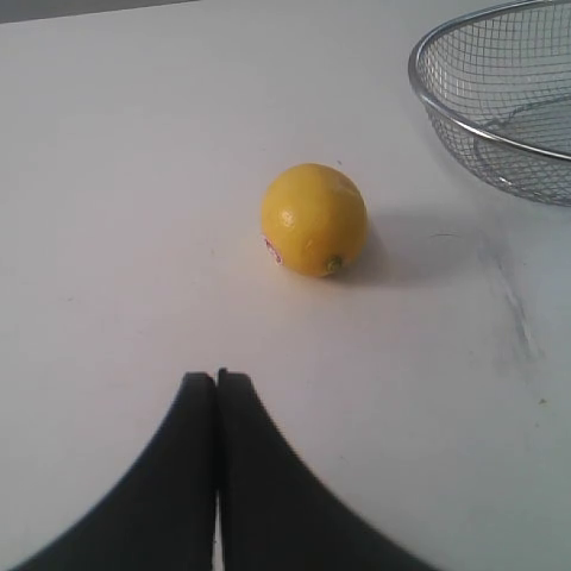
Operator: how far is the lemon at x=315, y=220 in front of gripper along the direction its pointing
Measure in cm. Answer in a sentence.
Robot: The approach depth from the fingertips to the lemon at x=315, y=220 is about 17 cm.
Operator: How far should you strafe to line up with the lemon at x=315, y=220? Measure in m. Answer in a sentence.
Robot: The lateral move that lines the hand up with the lemon at x=315, y=220 is 0.05 m to the right.
